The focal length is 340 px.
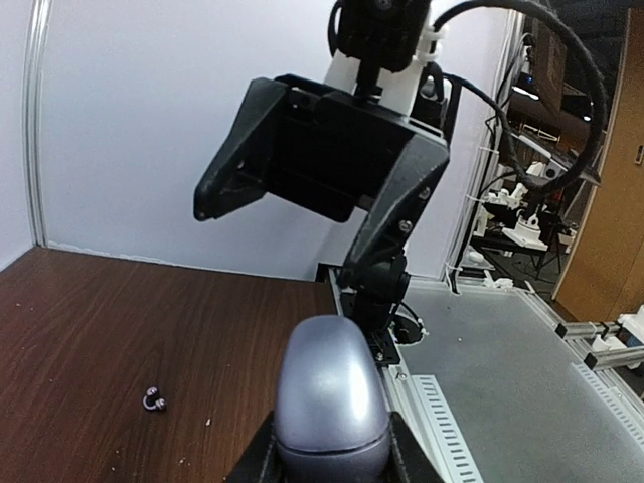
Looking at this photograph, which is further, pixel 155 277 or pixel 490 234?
pixel 490 234

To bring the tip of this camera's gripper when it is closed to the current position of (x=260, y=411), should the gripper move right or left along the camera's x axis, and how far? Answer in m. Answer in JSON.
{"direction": "left", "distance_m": 0.086}

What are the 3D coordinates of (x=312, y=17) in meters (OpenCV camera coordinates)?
(-0.034, -0.441, 0.533)

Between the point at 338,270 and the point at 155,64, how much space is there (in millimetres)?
587

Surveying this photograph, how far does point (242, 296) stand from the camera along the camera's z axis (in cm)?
59.3

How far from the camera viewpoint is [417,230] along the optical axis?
2.416 feet

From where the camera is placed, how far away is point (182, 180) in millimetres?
636

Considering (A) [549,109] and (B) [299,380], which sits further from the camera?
(A) [549,109]

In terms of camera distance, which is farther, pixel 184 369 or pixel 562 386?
pixel 562 386

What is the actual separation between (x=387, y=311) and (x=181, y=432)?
1.142 ft

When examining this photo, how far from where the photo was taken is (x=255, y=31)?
53.5 cm

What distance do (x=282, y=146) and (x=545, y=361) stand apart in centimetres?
62.1

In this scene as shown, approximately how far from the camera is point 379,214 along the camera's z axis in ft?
0.405

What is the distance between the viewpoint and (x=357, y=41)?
0.140m

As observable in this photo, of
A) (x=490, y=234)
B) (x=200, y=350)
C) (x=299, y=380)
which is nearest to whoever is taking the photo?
(x=299, y=380)

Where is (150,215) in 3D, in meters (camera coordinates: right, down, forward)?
(-0.388, -0.078, 0.656)

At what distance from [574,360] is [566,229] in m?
3.939

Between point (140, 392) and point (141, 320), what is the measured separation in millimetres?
152

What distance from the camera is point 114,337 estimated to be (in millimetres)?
420

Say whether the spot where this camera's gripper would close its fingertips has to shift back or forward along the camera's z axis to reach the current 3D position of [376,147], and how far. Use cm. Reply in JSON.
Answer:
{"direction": "forward", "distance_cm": 7.3}

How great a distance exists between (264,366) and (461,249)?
0.524 meters

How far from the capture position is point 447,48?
57.4 centimetres

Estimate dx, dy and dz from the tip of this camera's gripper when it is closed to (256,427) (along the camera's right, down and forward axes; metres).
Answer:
(-0.087, 0.148, 0.253)

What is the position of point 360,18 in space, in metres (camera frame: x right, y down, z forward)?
(0.013, -0.102, 0.124)

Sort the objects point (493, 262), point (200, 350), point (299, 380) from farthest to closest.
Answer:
point (493, 262), point (200, 350), point (299, 380)

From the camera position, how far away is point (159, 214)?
25.87 inches

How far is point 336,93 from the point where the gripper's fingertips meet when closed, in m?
0.156
